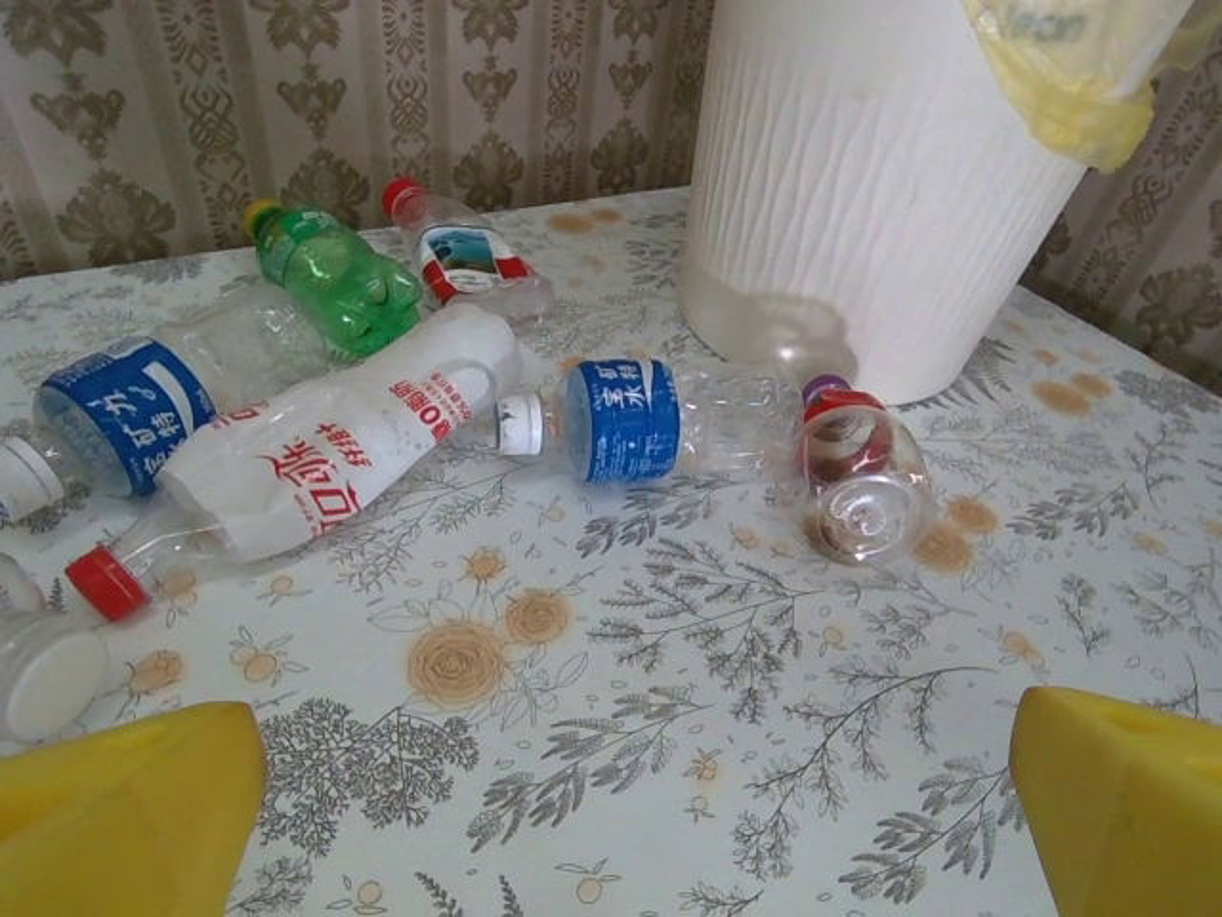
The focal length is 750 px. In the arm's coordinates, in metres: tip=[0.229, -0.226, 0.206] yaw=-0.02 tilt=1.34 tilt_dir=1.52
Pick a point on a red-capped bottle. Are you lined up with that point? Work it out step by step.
Red-capped bottle: pixel (359, 436)
Spot straight below the gripper: below the picture
Gap right in the picture ≈ -0.106 m
Gap up in the picture ≈ 0.225 m
Picture right, in the arm's axes = (cos(yaw), sin(yaw)) = (cos(-0.02), sin(-0.02)) = (1.000, -0.020)
Picture up, in the arm's axes = (-sin(yaw), cos(yaw)) = (0.020, 1.000)
Move = gap right · picture right + gap up · picture up = -0.106 · (1.000, -0.020) + 0.225 · (0.020, 1.000) = (-0.101, 0.227) m
New position = tip + move = (0.229, -0.226) + (-0.101, 0.227) = (0.128, 0.001) m
Length of the move = √((-0.101)² + 0.227²) = 0.248 m
Lined up (within 0.02 m)? 0.248 ≥ 0.02, so no
